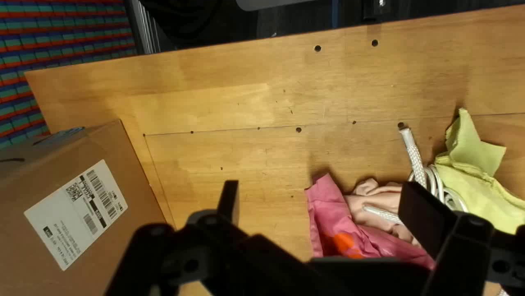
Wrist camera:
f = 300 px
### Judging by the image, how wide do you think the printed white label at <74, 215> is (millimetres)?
~99 millimetres.

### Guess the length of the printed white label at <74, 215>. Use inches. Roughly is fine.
~6 inches.

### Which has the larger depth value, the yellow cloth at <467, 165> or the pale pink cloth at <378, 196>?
The pale pink cloth.

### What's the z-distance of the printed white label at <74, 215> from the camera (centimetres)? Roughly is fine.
~45 centimetres.

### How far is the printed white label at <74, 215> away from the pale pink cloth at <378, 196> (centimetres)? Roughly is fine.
~47 centimetres.

